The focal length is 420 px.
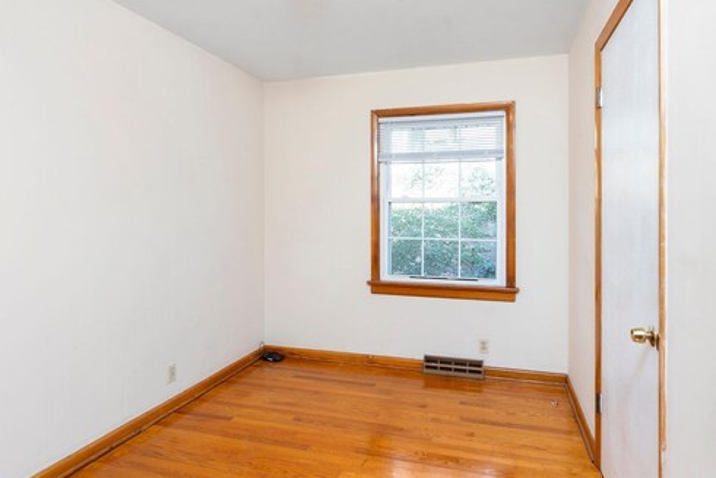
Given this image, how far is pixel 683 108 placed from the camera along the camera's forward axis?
1075 mm

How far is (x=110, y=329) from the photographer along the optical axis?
2.41 metres

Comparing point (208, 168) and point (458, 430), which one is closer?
point (458, 430)

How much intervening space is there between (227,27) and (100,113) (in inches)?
37.2

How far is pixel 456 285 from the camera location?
3.32 m

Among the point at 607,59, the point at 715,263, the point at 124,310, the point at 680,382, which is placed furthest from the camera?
the point at 124,310

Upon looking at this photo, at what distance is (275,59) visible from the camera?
3189 mm

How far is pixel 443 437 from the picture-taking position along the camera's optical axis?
243 centimetres

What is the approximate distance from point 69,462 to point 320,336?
6.29 ft

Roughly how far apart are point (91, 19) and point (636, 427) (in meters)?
3.13

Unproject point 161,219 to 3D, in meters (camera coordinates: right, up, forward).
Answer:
(-1.26, 0.13, 2.73)

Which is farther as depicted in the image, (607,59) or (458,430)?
(458,430)

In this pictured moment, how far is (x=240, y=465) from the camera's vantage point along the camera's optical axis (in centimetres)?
223

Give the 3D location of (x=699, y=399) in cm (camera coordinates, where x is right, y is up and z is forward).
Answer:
(85, -40, 101)

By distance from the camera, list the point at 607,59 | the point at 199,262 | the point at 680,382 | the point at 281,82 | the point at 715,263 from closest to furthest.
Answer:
the point at 715,263
the point at 680,382
the point at 607,59
the point at 199,262
the point at 281,82

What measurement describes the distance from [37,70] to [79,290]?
108 cm

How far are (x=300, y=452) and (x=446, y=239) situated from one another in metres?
1.92

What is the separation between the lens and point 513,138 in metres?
3.12

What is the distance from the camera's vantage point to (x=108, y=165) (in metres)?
2.36

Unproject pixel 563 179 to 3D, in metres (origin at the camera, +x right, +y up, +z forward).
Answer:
(1.55, 0.46, 3.05)

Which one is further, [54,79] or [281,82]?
[281,82]

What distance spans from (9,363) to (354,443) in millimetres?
1702

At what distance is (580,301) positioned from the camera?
2.61m
